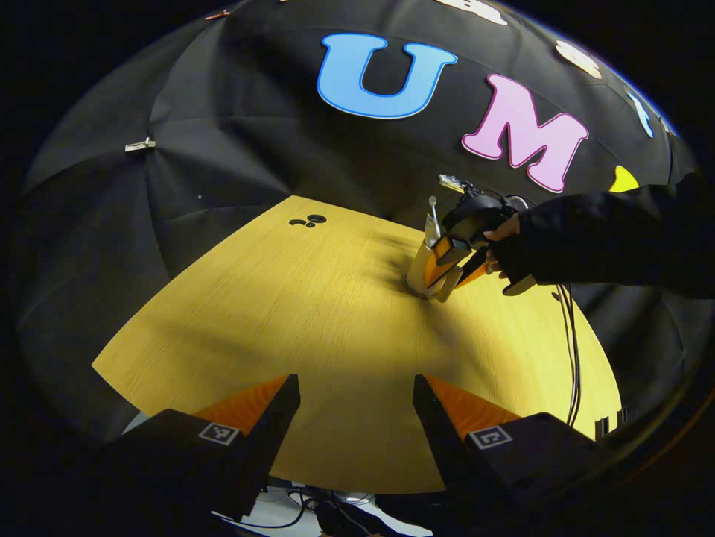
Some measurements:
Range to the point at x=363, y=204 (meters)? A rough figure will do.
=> About 0.71 meters
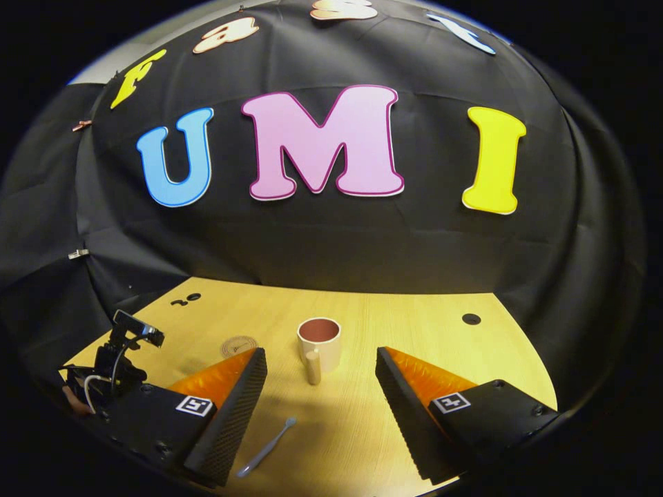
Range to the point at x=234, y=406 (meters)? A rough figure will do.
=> About 0.06 meters
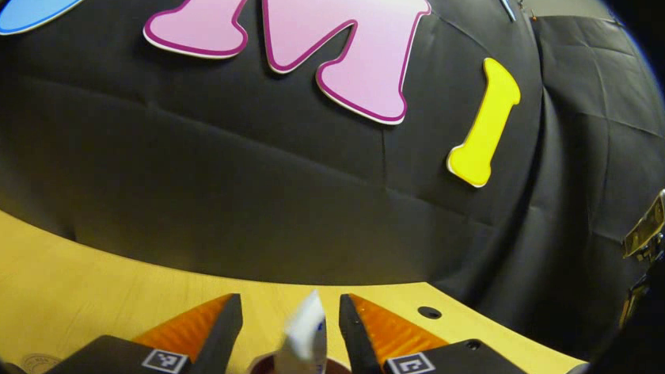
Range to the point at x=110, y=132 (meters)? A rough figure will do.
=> About 0.20 meters
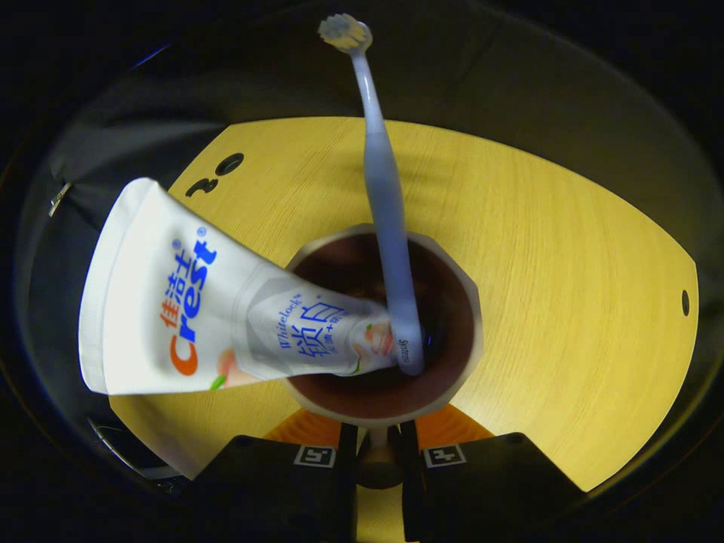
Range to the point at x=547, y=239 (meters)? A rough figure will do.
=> About 0.19 meters
